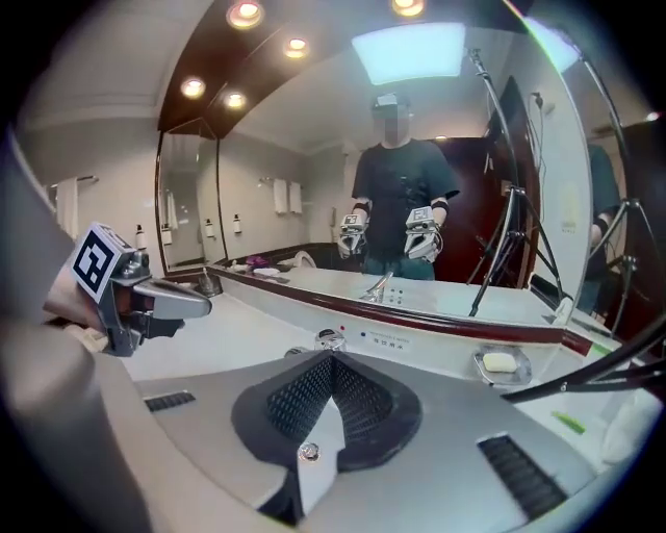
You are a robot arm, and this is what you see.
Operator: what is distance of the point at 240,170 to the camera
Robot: About 1.25 metres.
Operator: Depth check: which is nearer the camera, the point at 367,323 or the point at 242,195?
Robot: The point at 367,323.
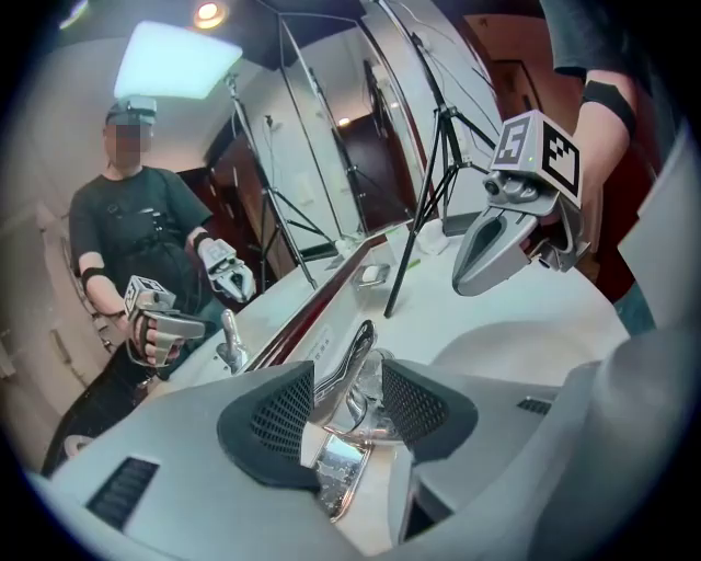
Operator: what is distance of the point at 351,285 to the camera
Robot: About 0.39 metres.
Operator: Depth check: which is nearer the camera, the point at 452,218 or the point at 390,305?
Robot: The point at 390,305.
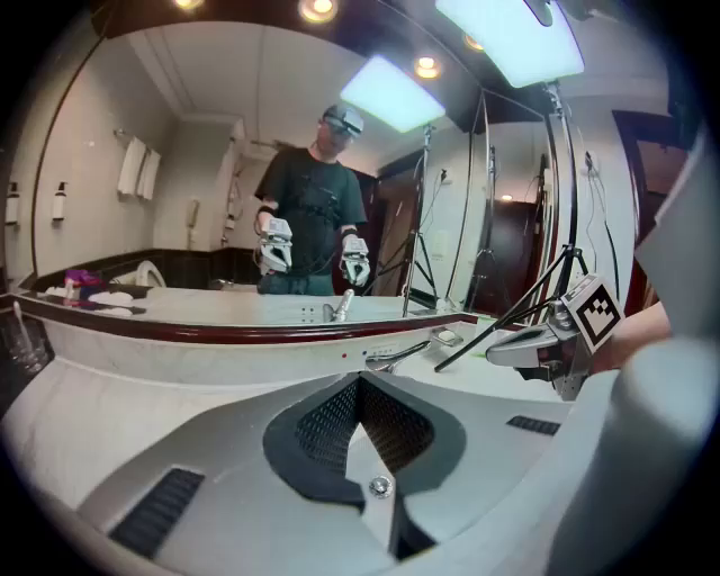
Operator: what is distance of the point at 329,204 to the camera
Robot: About 0.80 metres.
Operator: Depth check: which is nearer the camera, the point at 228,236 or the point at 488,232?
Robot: The point at 488,232.
